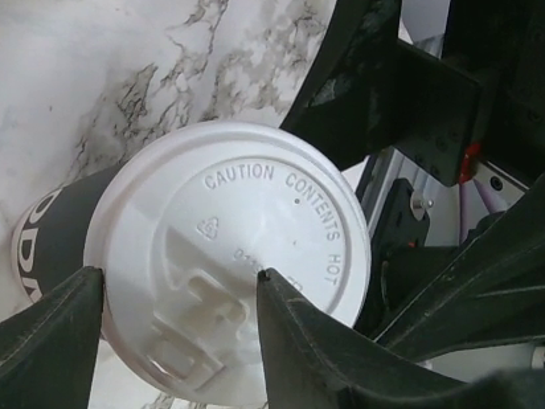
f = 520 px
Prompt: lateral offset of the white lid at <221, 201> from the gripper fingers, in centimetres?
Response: My estimate is 1.2 centimetres right.

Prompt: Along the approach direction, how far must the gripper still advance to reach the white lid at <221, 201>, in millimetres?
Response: The white lid at <221, 201>: 16 millimetres.

